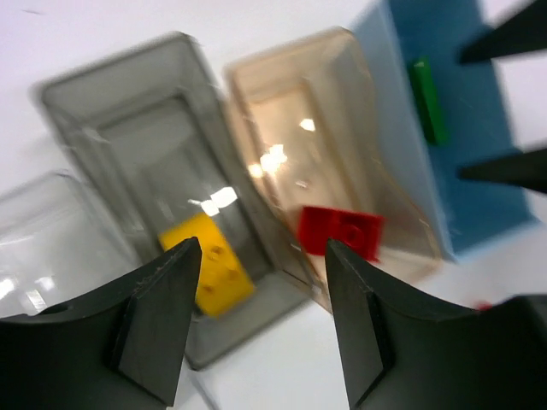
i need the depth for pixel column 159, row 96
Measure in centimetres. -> It's roughly 22.5 centimetres from the lens.
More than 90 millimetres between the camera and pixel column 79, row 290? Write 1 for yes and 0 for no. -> 1
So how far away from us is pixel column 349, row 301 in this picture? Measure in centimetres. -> Roughly 10.5 centimetres from the viewpoint.
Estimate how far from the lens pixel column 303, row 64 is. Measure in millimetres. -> It's about 217 millimetres away.
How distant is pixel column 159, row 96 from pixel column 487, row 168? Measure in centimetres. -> My estimate is 20.5 centimetres.
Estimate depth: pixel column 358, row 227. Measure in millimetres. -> Pixel column 358, row 227 sits about 220 millimetres away.
